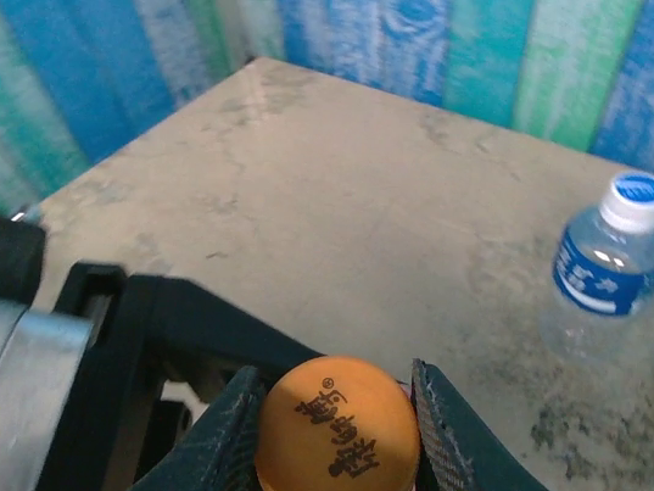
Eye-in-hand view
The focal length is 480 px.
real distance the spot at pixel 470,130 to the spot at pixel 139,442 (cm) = 53.3
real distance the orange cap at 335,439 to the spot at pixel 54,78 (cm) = 66.6
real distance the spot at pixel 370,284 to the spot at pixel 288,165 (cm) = 20.6
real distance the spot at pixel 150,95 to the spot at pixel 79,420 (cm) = 69.0
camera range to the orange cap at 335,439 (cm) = 8.6
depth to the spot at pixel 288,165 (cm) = 57.4
